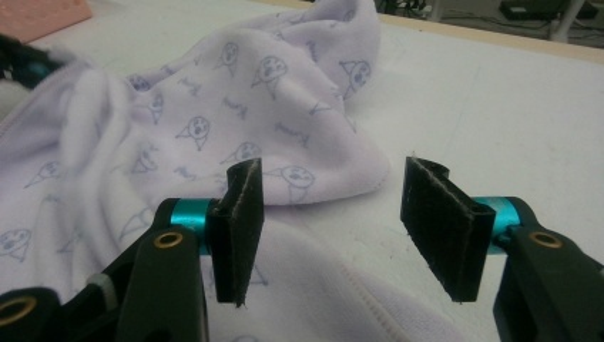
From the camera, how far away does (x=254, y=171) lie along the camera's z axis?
0.314ft

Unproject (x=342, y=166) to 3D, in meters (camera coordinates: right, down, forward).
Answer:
(0.024, -0.003, 0.181)

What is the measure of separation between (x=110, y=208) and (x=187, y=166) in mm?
56

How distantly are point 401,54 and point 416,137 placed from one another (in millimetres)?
122

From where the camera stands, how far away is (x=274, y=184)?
17.9 centimetres

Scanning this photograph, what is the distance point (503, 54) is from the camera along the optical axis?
0.963ft

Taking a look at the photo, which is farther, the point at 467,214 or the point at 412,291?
the point at 412,291

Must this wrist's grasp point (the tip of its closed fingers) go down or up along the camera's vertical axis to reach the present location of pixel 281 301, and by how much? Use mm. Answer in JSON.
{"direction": "down", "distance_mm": 59}

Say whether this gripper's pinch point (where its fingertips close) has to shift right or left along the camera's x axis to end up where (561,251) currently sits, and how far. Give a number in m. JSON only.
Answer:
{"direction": "right", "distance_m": 0.044}

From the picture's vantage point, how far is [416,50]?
310 mm

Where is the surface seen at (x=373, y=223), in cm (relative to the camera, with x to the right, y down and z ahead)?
(4.2, 3.1, 18.0)

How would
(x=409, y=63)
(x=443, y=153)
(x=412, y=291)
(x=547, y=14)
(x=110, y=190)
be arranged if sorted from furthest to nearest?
(x=547, y=14)
(x=409, y=63)
(x=443, y=153)
(x=110, y=190)
(x=412, y=291)

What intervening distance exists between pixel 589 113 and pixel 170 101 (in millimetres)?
314

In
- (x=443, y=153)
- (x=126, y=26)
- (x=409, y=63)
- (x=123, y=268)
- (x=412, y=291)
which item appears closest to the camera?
(x=123, y=268)

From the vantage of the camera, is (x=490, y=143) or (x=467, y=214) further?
(x=490, y=143)

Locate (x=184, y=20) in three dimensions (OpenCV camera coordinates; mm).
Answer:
(-153, -196, 402)

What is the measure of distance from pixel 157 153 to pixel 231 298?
0.161 meters

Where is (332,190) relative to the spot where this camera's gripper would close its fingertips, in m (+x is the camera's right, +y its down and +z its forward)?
(0.009, 0.005, 0.068)

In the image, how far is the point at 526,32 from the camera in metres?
1.597

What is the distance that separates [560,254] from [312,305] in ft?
0.370

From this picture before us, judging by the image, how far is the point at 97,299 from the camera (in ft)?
0.200

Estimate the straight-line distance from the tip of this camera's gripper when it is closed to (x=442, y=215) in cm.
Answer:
4.3

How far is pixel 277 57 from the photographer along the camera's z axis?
0.647ft

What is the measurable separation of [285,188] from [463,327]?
0.110m

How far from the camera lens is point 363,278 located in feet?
0.521

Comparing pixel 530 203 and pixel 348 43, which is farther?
pixel 348 43

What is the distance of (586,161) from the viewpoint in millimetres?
201
